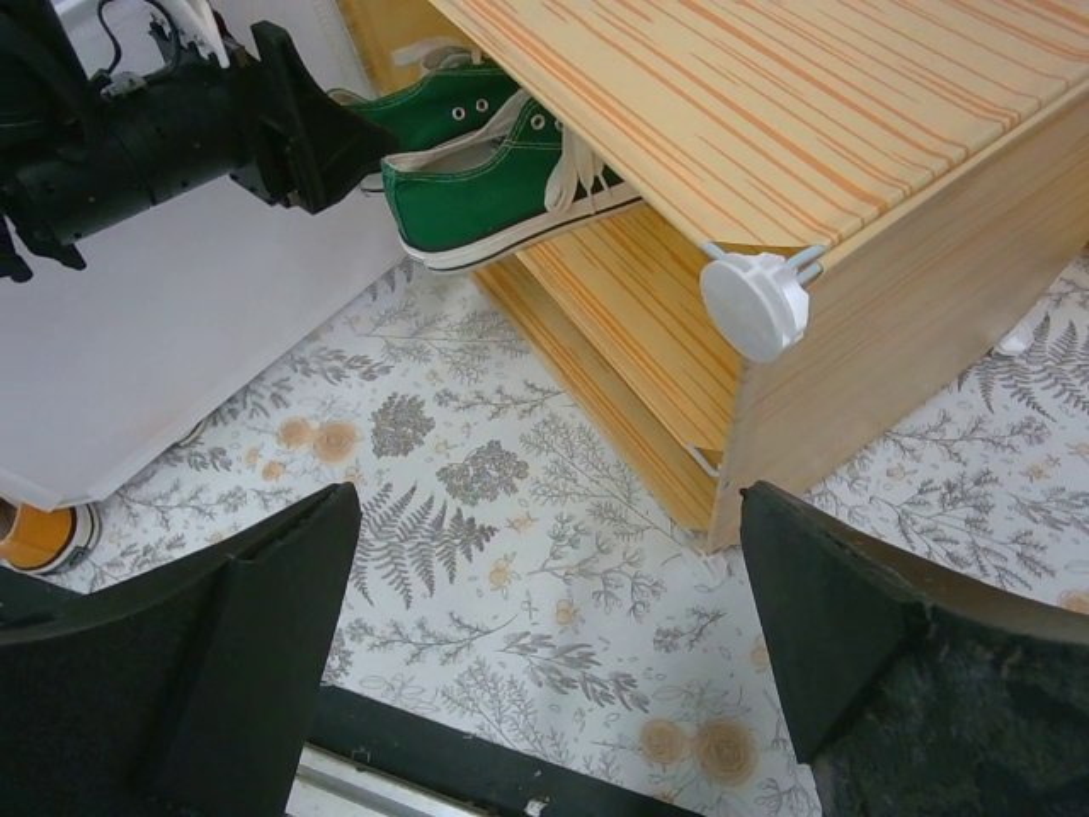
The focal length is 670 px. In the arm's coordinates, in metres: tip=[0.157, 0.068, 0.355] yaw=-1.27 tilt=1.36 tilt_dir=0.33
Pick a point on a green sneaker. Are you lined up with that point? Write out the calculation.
Green sneaker: pixel (478, 196)
Going straight down, the gripper lands at: (624, 679)
Error right in the image ≈ -0.067 m
Error up in the image ≈ 0.260 m
Image right, in the arm's axes = (cos(yaw), sin(yaw)) = (cos(-1.27), sin(-1.27)) = (0.296, -0.955)
Image up, in the arm's axes = (-sin(yaw), cos(yaw)) = (0.955, 0.296)
Move = error right × image right + error up × image up = -0.067 × (0.296, -0.955) + 0.260 × (0.955, 0.296) = (0.228, 0.141) m
New position = tip + move = (0.157, 0.068) + (0.228, 0.141) = (0.385, 0.209) m
Distance to move = √(0.228² + 0.141²) = 0.268 m
Lined up (within 0.02 m)? 0.268 ≥ 0.02, so no
